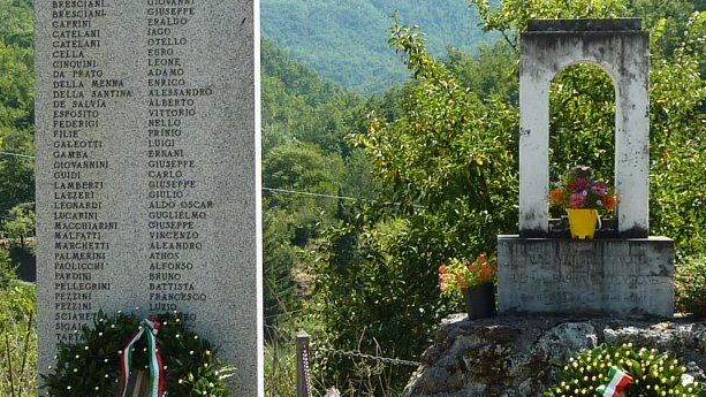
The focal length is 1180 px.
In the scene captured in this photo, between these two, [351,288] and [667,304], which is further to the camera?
[351,288]

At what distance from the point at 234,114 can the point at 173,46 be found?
0.67 meters

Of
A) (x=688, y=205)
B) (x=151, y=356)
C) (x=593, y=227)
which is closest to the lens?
(x=151, y=356)

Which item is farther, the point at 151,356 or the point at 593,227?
the point at 593,227

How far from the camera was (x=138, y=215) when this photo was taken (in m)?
8.55

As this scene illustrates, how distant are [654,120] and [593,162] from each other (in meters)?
1.45

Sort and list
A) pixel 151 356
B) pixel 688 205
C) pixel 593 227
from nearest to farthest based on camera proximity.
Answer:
1. pixel 151 356
2. pixel 593 227
3. pixel 688 205

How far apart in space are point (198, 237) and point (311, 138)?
63615mm

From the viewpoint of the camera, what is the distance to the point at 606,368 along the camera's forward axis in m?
8.48

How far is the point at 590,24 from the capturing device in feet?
32.2

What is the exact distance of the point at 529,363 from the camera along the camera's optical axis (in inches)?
350

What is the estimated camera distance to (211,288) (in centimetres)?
850

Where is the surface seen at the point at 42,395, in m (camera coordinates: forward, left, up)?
(8.65, 2.30, -1.46)

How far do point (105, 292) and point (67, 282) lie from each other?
29 cm

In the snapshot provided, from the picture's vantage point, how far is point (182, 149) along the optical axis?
8.52 m

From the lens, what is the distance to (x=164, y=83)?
28.0ft

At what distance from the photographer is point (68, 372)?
8.22 meters

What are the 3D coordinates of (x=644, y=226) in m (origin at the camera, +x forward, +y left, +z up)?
(9.77, -2.35, -0.22)

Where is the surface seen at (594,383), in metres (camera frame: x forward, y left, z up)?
(8.45, -1.69, -1.30)

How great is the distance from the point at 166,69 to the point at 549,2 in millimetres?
9030

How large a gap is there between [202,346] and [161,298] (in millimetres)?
533

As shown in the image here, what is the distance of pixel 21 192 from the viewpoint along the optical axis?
183ft
